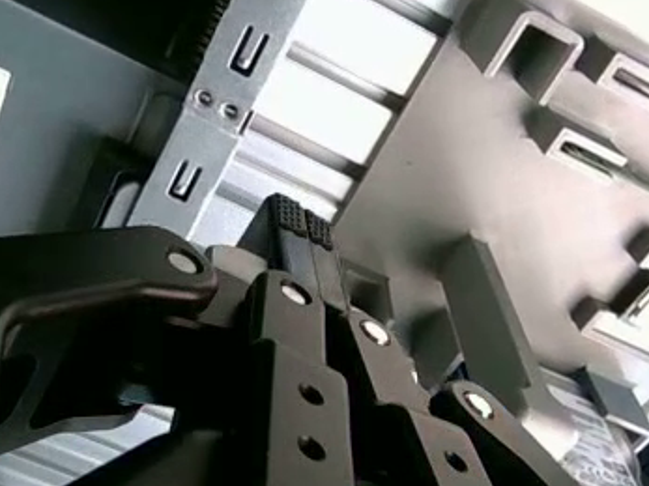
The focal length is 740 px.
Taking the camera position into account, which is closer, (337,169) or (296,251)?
(296,251)

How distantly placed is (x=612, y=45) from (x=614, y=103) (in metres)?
0.031

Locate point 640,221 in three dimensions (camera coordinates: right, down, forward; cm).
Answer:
(16.0, -1.0, 39.4)

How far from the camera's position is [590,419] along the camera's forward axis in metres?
0.402

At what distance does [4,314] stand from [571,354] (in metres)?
0.397

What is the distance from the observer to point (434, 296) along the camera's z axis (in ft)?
1.347

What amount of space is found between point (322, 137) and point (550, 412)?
0.170 meters

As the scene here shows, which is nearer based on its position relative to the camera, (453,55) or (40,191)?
(40,191)

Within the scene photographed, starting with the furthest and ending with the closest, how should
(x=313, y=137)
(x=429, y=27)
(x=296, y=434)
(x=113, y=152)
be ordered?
(x=313, y=137)
(x=429, y=27)
(x=113, y=152)
(x=296, y=434)

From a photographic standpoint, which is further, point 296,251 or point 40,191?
point 40,191

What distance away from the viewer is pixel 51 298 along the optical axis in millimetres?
89

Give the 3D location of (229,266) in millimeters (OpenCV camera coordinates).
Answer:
(-17, 4, 133)

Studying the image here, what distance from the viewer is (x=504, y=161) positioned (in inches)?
14.79

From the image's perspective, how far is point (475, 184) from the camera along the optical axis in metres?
0.381

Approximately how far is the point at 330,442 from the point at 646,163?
0.337m

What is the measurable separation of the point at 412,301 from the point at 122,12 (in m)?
0.243

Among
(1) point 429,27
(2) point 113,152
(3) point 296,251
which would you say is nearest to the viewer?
(3) point 296,251

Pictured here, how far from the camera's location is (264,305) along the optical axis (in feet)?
0.363

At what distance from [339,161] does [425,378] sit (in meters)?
0.126

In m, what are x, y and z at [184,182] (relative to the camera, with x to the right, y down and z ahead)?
(-0.037, -0.016, 0.193)

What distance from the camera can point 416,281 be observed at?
1.332 feet

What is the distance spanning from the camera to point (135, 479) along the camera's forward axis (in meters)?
0.075

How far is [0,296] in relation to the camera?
0.275 feet
